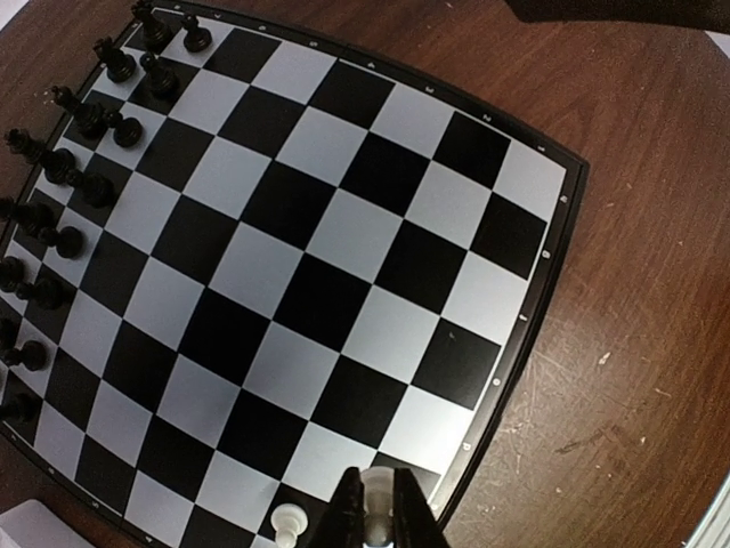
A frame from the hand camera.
Depth of pixel (349, 283) from the viewer? Measure in mm. -> ~158 mm.
Which has the larger distance to the camera, pixel (172, 151) or pixel (346, 31)? -> Pixel (346, 31).
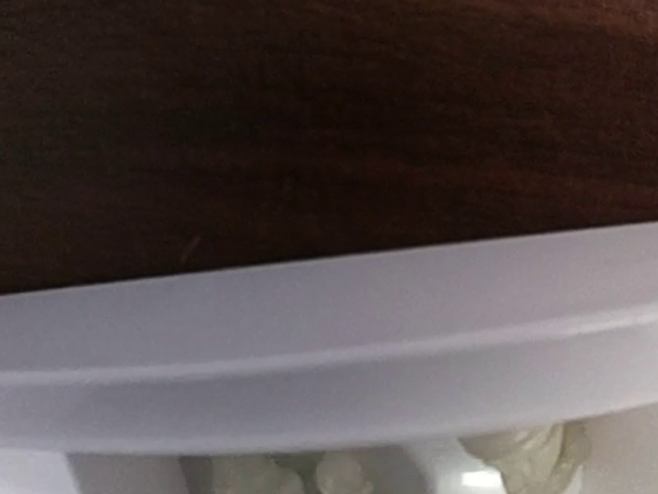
Depth of pixel (355, 79) from the viewer? Measure in mm. -> ~84 mm.
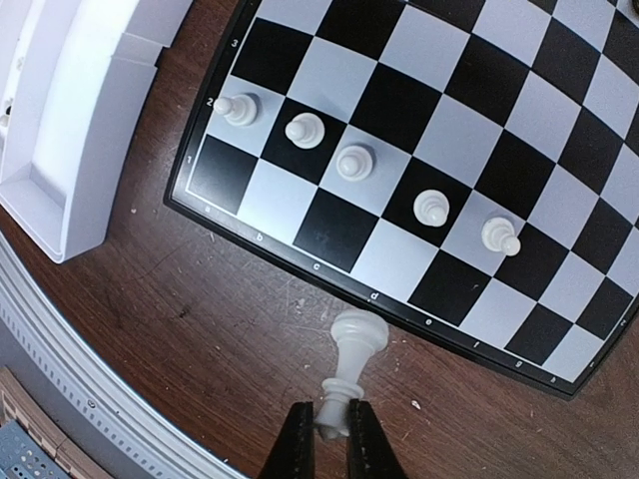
Depth of pixel (283, 70) from the viewer? Measure in mm. -> ~143 mm.
